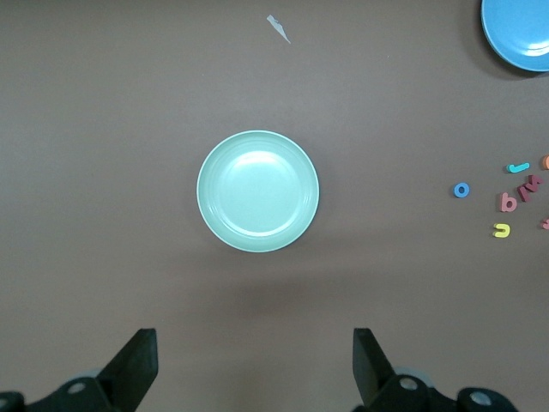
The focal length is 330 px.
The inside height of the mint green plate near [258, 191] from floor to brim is 0.7 inches.
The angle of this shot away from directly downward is 7°.
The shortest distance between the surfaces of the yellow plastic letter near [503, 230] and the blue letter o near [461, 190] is 2.9 inches.
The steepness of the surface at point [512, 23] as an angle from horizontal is 3°.
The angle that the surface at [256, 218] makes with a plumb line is 88°.
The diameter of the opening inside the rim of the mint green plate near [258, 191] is 7.3 inches.
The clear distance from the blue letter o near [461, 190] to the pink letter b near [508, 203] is 2.1 inches.
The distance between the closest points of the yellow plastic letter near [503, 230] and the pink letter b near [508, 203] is 0.8 inches.
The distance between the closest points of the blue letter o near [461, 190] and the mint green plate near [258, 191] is 9.1 inches.
